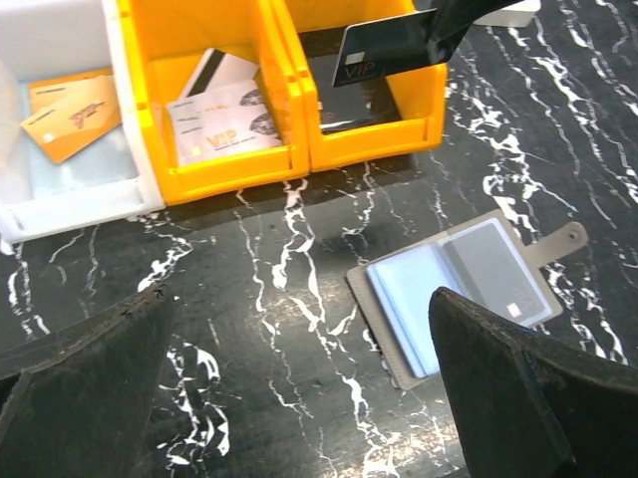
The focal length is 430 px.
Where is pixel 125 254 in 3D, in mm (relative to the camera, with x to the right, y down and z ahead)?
(-160, 13, 349)

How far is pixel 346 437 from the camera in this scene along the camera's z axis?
0.321 m

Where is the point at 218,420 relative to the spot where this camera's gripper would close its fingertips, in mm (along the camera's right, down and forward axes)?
(-68, 116, 167)

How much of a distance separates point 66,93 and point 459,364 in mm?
417

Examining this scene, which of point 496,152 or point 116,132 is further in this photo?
point 496,152

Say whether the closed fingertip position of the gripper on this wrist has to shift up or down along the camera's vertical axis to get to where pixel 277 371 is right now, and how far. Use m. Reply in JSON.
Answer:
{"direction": "down", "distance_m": 0.084}

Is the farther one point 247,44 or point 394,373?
point 247,44

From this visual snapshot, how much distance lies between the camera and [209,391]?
32.2 centimetres

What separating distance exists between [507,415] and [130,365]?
92 mm

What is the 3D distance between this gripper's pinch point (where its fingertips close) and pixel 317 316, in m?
0.205

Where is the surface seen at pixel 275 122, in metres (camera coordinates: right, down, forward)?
(-0.039, -0.104, 0.387)

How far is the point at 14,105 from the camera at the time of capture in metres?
0.365

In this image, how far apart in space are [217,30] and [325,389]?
33.8cm

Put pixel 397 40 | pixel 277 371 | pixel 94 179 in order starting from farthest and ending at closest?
pixel 94 179, pixel 277 371, pixel 397 40

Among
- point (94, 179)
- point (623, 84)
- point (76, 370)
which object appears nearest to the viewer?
point (76, 370)

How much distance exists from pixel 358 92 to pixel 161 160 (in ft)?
0.664

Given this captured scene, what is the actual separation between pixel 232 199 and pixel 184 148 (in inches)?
2.46

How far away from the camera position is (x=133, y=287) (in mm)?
341

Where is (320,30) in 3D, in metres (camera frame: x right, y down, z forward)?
(0.001, -0.214, 0.441)

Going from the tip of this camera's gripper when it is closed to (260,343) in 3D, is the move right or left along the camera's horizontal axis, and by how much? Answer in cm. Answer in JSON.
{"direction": "left", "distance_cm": 3.9}

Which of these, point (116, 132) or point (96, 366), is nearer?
point (96, 366)

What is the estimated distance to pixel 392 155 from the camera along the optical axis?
377mm

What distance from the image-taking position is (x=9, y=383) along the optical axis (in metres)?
0.066

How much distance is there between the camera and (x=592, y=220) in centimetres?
40.8

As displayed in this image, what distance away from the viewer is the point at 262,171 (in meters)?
0.349

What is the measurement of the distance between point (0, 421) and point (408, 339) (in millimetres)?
296

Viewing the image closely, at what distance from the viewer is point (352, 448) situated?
1.048ft
